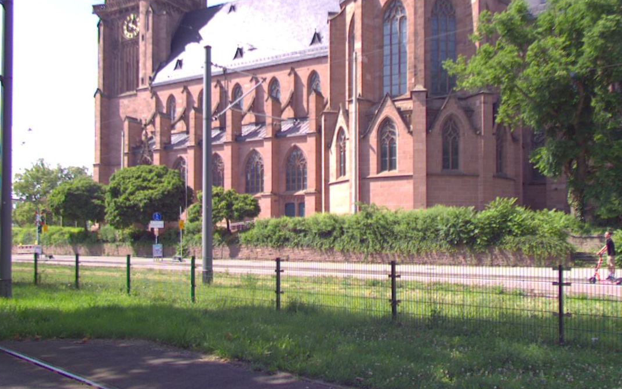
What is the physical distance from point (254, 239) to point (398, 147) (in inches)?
483

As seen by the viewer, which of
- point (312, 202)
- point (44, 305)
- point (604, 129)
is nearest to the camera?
point (44, 305)

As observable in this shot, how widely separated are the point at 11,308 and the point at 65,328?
335 centimetres

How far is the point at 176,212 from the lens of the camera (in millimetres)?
49206

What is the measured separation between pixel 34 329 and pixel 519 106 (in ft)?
109

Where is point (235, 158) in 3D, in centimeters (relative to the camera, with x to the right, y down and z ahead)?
(-808, -367, 6164)

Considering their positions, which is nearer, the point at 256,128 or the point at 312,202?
the point at 312,202

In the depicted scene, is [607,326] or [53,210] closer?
[607,326]

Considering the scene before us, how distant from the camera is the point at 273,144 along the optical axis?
59.1 metres

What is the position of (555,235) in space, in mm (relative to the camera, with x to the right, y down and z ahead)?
(12410, 2060, 29602)

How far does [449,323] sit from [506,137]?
37.2 m

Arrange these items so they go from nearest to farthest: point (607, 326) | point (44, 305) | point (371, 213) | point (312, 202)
point (607, 326), point (44, 305), point (371, 213), point (312, 202)

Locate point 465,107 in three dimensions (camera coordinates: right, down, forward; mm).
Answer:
(11234, -6098, 42688)

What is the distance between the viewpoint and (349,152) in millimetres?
43559

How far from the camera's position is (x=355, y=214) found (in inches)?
1492

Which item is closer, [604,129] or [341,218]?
[604,129]

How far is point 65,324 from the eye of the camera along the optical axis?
8.88 metres

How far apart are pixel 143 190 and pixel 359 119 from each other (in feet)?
64.5

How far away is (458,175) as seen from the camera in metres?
41.4

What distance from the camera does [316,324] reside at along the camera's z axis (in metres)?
9.23

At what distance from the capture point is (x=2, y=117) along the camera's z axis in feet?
44.6

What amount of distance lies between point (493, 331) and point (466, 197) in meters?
34.0

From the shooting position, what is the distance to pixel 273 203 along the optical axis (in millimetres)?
58339
